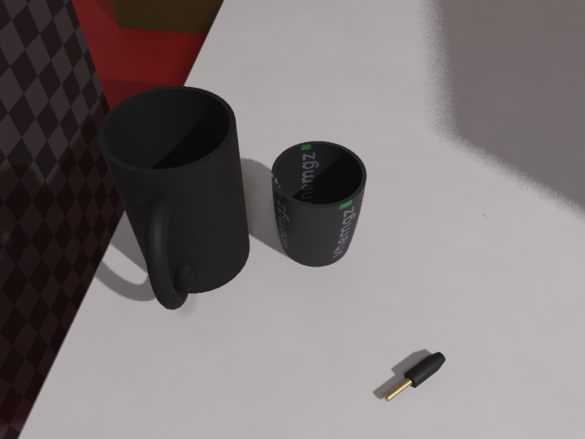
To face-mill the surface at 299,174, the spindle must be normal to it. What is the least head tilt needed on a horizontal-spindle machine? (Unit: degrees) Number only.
2
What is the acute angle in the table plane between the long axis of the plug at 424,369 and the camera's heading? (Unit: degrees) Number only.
55
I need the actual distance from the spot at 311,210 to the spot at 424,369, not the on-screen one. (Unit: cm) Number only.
10.7
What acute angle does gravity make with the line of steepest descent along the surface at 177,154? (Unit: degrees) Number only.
0
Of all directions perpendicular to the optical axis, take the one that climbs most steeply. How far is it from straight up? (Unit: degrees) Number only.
50
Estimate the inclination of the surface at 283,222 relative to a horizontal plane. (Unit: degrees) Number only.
87
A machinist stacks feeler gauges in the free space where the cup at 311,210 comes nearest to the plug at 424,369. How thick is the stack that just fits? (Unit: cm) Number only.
8.2
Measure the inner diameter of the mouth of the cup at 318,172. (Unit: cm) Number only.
5.1
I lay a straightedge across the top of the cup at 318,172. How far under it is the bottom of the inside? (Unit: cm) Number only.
6.1
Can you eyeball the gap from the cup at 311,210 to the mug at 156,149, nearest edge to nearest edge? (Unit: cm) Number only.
1.7
